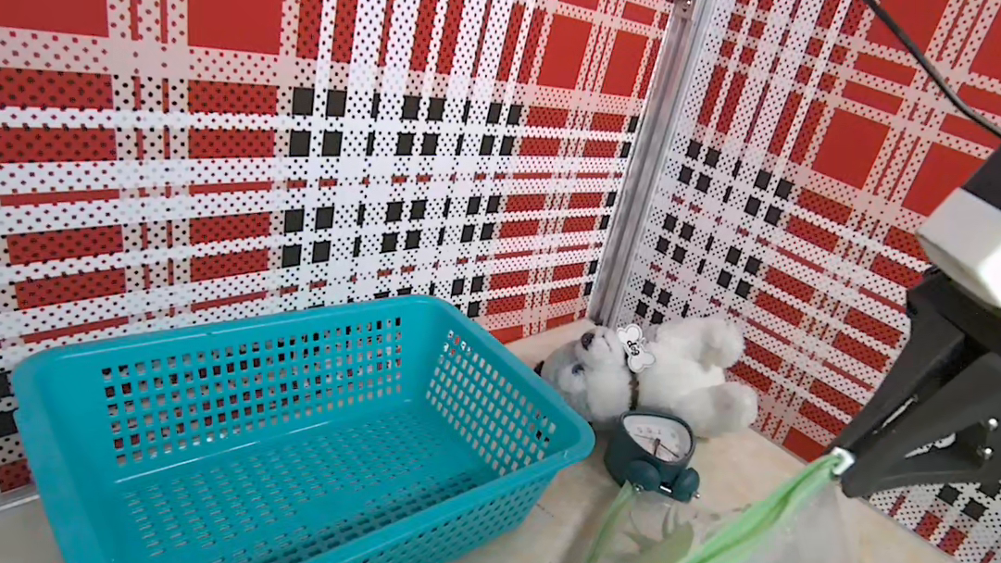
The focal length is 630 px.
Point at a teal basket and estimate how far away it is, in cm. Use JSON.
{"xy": [270, 465], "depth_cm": 55.2}
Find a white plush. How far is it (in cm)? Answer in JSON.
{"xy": [696, 345], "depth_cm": 70.3}
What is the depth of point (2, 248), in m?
0.417
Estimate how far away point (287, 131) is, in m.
0.523
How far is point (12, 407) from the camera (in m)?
0.472
